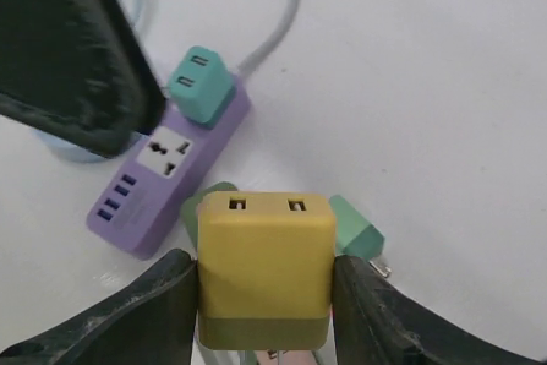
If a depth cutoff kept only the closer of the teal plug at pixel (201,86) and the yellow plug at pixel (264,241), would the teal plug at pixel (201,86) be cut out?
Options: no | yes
yes

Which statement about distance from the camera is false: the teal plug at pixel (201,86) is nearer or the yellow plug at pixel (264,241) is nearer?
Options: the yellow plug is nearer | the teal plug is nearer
the teal plug is nearer

